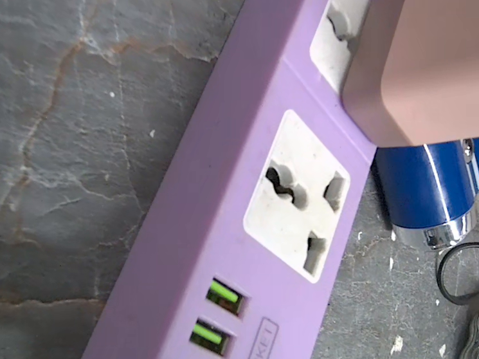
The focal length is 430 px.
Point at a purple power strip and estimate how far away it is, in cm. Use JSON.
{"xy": [195, 246], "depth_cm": 9.8}
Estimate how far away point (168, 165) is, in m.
0.125
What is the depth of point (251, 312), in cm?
10.5
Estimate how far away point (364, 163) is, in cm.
13.3
